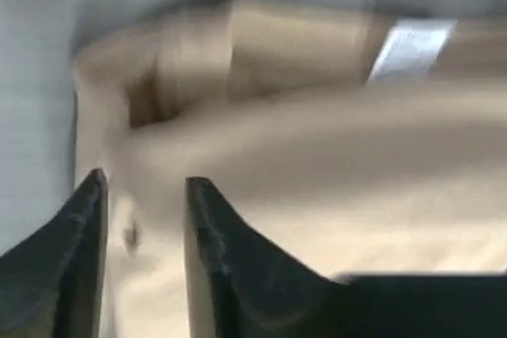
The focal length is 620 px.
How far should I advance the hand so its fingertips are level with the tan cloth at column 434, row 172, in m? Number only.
0.028
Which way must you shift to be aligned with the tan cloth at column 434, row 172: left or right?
right
